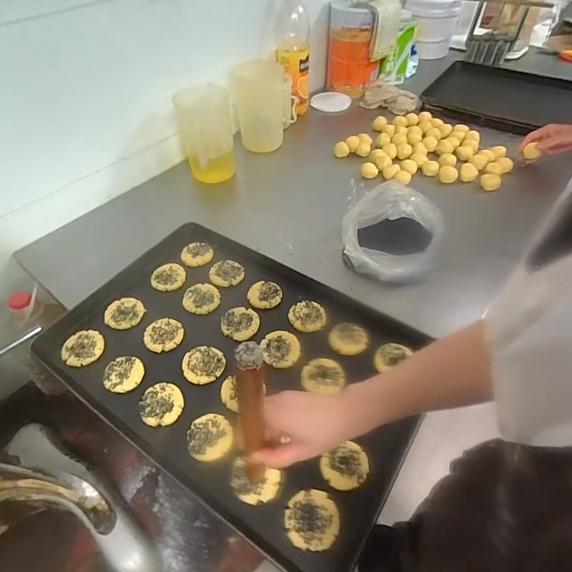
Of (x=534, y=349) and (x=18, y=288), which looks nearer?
(x=534, y=349)

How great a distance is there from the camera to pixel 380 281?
716 millimetres

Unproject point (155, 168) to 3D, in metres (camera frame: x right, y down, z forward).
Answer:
(-0.354, -0.319, 1.027)

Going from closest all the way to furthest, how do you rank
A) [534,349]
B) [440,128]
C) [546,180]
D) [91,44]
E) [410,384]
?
[534,349] → [410,384] → [91,44] → [546,180] → [440,128]

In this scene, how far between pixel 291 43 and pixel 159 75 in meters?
0.420

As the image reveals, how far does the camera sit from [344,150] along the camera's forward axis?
3.391 ft

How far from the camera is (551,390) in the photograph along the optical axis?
27.2 cm

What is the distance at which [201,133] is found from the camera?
85.0cm

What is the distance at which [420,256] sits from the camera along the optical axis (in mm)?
698

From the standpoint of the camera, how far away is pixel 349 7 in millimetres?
1141

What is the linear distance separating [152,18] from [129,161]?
1.058 ft

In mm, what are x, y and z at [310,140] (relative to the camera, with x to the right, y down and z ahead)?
(80, -472, 1228)

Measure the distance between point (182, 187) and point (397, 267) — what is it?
636 mm

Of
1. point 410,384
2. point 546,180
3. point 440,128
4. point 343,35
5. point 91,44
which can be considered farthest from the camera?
point 343,35

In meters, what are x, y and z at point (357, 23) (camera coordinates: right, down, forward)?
(0.217, -0.793, 1.147)

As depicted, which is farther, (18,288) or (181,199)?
(181,199)

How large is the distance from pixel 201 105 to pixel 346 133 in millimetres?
556

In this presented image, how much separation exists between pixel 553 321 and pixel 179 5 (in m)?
0.973

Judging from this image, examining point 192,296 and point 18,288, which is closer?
point 192,296

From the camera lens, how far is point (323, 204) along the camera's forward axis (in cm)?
95.0

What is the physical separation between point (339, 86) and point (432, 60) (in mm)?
402

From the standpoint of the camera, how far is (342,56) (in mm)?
1221

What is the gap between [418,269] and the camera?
0.712m
